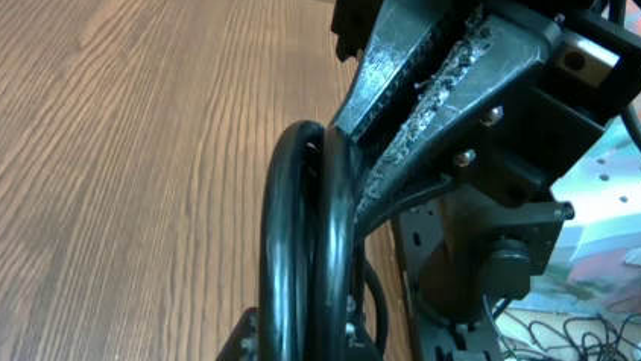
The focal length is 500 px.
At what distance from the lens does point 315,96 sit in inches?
24.36

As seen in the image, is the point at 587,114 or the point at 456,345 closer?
the point at 587,114

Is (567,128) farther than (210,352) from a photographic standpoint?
No

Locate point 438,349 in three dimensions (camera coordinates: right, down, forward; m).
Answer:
(0.092, 0.132, 0.391)

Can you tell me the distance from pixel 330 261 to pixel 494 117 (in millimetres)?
85

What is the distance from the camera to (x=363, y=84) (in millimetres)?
136

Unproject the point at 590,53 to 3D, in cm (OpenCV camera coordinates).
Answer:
(7.9, -3.7, 14.5)

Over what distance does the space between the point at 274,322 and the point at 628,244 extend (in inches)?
13.16

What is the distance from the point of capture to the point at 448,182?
169 millimetres

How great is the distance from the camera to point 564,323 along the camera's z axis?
147.5cm

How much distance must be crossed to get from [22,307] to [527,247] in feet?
1.159

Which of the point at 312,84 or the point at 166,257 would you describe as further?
the point at 312,84

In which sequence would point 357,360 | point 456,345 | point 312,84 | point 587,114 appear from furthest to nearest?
point 312,84 → point 456,345 → point 587,114 → point 357,360

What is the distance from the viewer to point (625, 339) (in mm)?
1438

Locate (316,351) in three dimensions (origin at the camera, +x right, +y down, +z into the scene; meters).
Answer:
(-0.001, 0.026, 0.076)

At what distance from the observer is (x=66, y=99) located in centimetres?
50.8

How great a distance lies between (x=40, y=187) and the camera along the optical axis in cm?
42.7

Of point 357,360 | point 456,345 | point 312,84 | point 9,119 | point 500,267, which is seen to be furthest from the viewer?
point 312,84

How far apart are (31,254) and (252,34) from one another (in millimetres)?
421

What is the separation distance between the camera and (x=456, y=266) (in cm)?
33.6

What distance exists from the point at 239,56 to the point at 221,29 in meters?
0.066

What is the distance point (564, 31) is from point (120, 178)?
40.5cm

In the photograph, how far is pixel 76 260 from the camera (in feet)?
1.280
